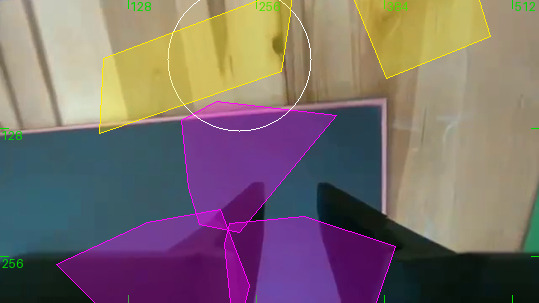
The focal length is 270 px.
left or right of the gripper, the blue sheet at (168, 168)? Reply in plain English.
With respect to the fingers, the blue sheet at (168, 168) is located on the left.
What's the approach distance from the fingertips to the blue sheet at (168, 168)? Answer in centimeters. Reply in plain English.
To be level with the blue sheet at (168, 168), the gripper must still advance 5.1 cm.
